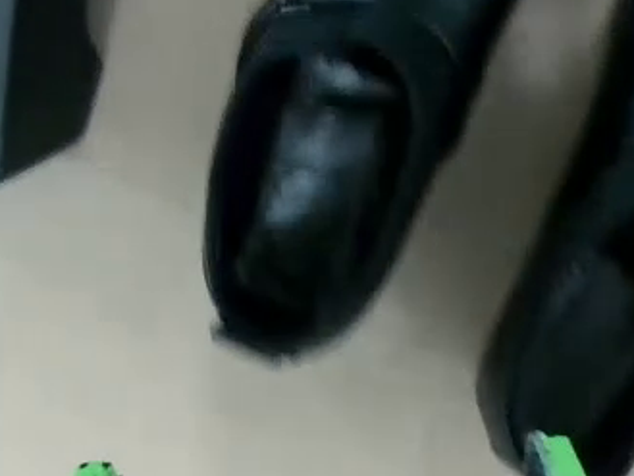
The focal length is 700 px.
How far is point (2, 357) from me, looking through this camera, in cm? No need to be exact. About 37 cm
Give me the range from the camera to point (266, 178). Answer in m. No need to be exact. About 0.24 m
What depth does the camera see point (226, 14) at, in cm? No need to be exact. About 30 cm
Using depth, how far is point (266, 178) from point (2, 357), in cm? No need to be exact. About 22 cm
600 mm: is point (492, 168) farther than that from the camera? Nope
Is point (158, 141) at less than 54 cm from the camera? Yep
